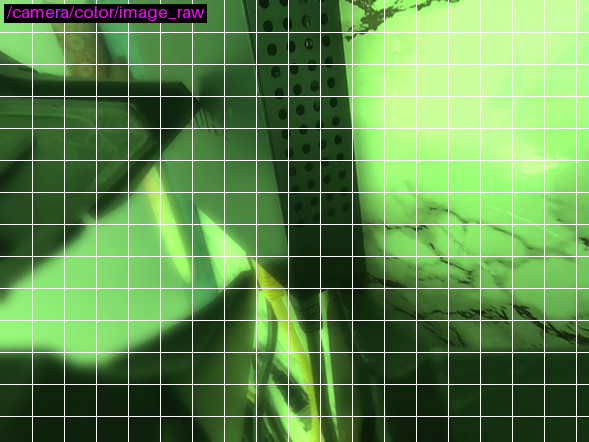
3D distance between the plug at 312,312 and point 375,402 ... 9 centimetres
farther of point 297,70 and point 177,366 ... Point 297,70
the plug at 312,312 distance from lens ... 14 centimetres
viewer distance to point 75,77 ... 16 centimetres
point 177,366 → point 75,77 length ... 14 centimetres
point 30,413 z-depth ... 3 centimetres
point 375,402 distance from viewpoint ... 5 centimetres
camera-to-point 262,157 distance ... 11 centimetres
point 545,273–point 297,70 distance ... 7 centimetres
